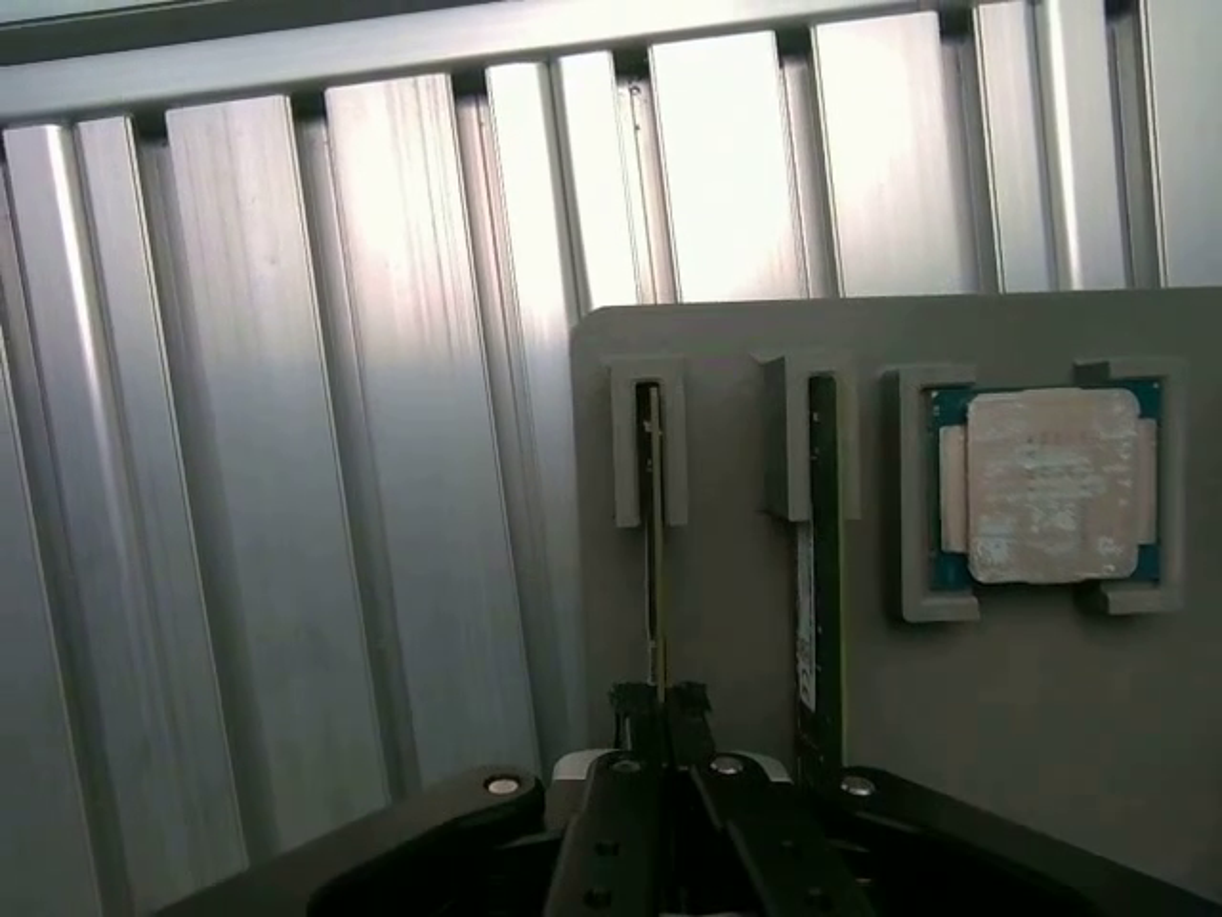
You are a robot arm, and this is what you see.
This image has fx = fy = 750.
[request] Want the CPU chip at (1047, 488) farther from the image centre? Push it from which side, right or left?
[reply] left
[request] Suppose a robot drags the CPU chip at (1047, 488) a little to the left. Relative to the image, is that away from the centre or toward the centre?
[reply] toward the centre
